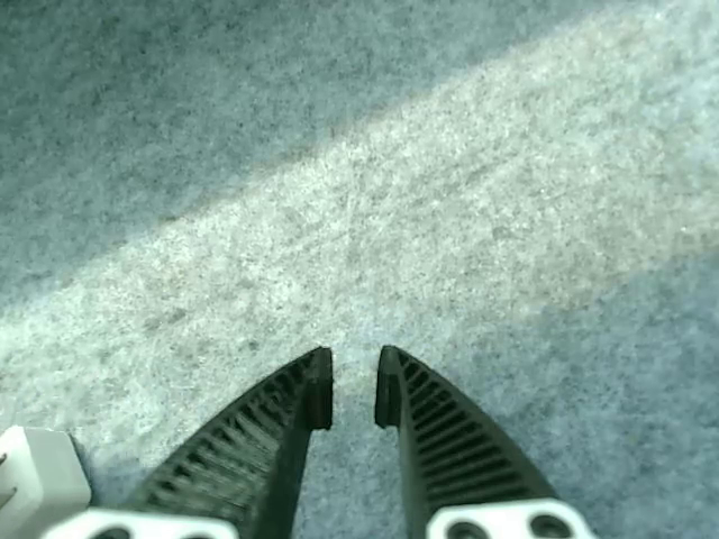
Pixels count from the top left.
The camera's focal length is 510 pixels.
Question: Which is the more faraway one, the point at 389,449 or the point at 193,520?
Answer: The point at 389,449.

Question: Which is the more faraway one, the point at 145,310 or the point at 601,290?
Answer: The point at 145,310.

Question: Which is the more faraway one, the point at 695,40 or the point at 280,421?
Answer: The point at 695,40.

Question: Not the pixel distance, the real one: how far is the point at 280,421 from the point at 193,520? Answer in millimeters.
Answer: About 28 mm.

